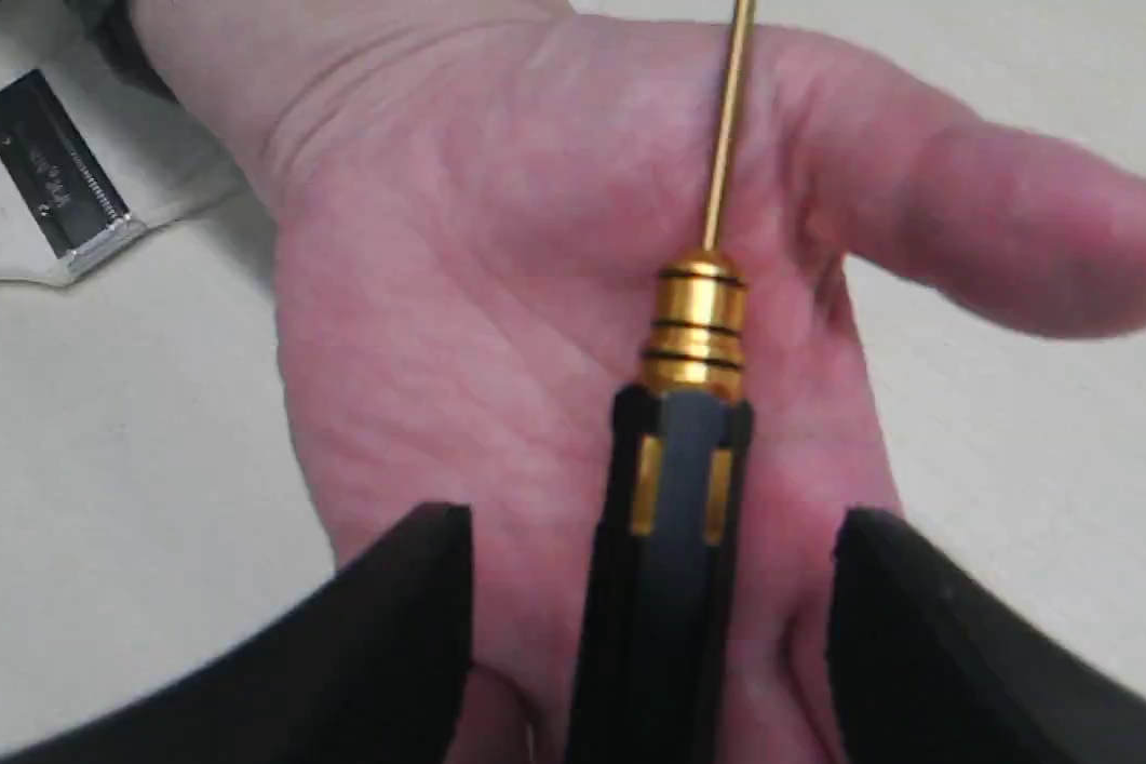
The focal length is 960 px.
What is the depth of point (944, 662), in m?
0.083
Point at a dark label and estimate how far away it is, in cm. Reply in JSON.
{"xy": [49, 172], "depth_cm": 35.1}
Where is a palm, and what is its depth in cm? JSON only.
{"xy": [461, 271], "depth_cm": 13.2}
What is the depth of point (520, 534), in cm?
12.4
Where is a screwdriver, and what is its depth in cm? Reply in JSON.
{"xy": [687, 325], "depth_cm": 11.7}
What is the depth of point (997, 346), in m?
0.275
